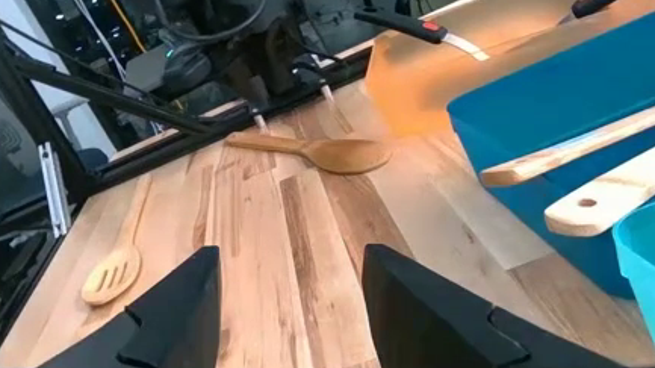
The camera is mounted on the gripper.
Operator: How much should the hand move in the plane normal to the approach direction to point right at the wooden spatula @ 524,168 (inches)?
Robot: right by 5; down by 1
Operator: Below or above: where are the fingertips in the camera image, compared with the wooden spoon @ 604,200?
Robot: below
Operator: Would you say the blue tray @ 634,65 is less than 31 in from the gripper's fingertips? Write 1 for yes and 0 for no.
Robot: 1
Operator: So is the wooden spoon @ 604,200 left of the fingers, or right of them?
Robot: right
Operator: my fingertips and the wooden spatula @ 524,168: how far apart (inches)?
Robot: 7
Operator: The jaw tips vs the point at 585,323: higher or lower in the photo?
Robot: higher
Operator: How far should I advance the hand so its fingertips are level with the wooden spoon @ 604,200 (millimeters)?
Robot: 101
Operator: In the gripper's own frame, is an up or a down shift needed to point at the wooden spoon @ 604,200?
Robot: down
